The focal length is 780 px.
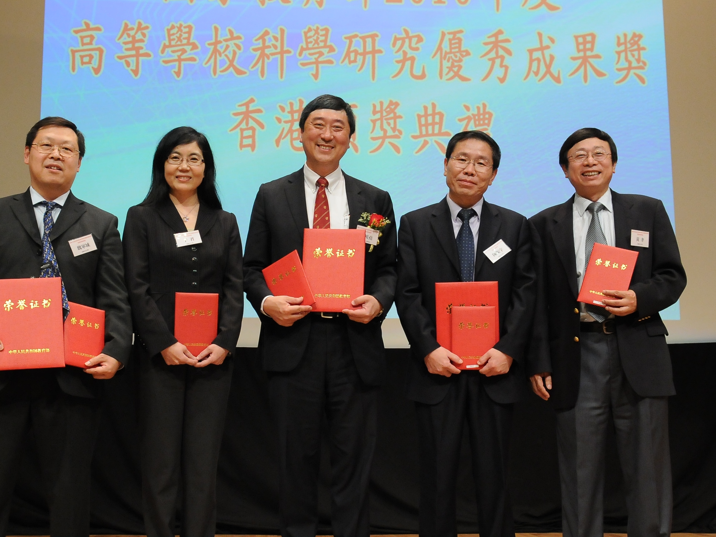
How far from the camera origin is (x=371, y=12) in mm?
4418

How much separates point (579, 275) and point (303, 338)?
3.30 feet

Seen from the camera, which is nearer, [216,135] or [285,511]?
[285,511]

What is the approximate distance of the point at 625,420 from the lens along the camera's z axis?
8.96ft

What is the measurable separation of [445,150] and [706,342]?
6.56 ft

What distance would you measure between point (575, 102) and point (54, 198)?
118 inches

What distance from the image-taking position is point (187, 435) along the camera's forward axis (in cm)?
256

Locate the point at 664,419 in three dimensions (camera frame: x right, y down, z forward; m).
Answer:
(1.05, 0.52, 2.73)

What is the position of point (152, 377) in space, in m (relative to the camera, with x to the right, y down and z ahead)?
(-0.68, 0.36, 2.53)

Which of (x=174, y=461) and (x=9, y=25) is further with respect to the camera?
(x=9, y=25)

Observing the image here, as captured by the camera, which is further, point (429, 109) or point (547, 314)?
point (429, 109)

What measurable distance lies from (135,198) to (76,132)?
1578 millimetres

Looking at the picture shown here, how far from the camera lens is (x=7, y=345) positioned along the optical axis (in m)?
2.31

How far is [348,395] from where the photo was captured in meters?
2.58

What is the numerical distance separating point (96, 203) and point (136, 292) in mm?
1733

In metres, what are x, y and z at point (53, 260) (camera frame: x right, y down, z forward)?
(-0.99, -0.03, 2.48)

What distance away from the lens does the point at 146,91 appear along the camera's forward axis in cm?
425

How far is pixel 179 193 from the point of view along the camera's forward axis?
106 inches

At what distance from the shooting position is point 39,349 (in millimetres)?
2329

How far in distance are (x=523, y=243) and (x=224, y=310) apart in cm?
109

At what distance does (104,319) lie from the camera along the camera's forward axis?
252 cm
